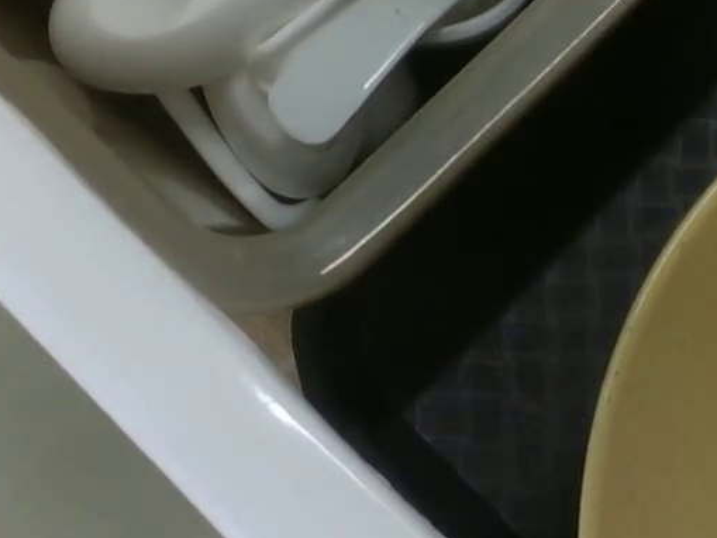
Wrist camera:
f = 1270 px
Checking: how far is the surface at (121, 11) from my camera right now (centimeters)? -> Around 26.8 cm
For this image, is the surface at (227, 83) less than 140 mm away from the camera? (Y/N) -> N
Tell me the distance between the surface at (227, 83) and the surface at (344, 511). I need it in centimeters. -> Around 12.7 cm
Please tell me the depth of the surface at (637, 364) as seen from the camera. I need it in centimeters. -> Around 22.9 cm
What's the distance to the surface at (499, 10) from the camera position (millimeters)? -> Around 270 mm
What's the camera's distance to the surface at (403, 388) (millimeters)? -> Around 314 mm
